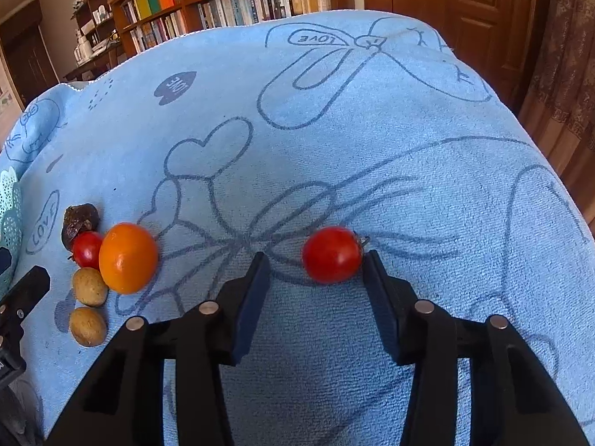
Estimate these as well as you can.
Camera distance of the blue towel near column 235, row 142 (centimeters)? 18.8 cm.
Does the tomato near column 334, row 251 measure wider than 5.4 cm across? no
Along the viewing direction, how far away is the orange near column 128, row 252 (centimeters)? Looks like 10.6 cm.
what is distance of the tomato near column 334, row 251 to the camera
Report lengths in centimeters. About 10.8 cm.
